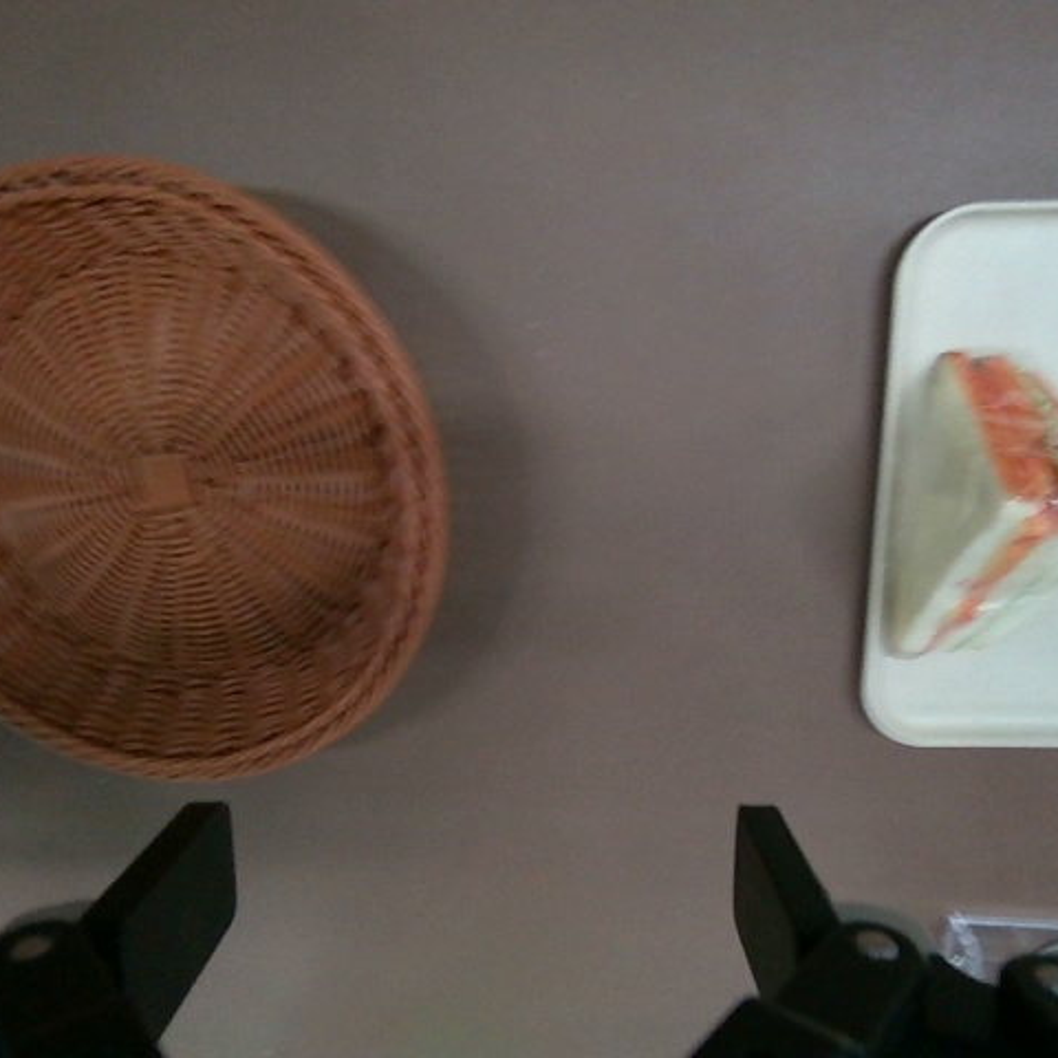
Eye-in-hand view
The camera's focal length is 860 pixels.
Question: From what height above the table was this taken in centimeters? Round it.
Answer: The camera is 42 centimetres above the table.

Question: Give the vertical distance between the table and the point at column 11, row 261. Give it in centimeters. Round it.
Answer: Measured up from the table, the point at column 11, row 261 is at 3 centimetres.

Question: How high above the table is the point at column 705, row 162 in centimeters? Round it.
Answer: Relative to the table, the height of the point at column 705, row 162 is 0 centimetres.

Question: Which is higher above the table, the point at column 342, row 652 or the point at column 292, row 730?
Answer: Of the point at column 342, row 652 and the point at column 292, row 730, the point at column 292, row 730 is higher.

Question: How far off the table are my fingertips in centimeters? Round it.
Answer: The fingertips are 28 centimetres off the table.

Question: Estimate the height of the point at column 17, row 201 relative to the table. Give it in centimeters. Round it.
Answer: Relative to the table, the height of the point at column 17, row 201 is 6 centimetres.

